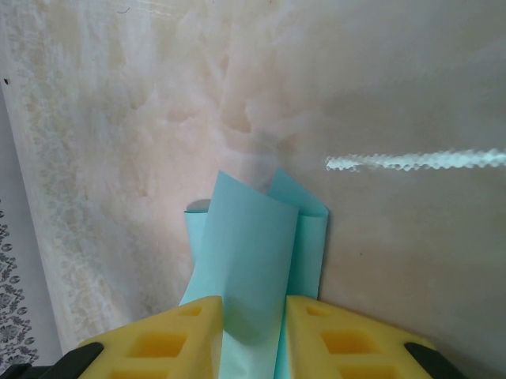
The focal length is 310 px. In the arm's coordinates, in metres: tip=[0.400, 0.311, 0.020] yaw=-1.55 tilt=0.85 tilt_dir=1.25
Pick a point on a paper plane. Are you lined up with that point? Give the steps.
Paper plane: pixel (253, 237)
Going straight down, the gripper lands at: (255, 310)
Offset right in the image: about 0.001 m
Offset up in the image: about 0.024 m
Image right, in the arm's axes = (cos(yaw), sin(yaw)) = (cos(-1.55), sin(-1.55)) = (0.021, -1.000)
Image up, in the arm's axes = (-sin(yaw), cos(yaw)) = (1.000, 0.021)
Move = offset right * image right + offset up * image up = 0.001 * (0.021, -1.000) + 0.024 * (1.000, 0.021) = (0.024, 0.000) m
New position = tip + move = (0.400, 0.311) + (0.024, 0.000) = (0.424, 0.311) m
Distance to move = sqrt(0.024^2 + 0.000^2) = 0.024 m
Lined up (within 0.02 m)? 0.024 >= 0.02, so no
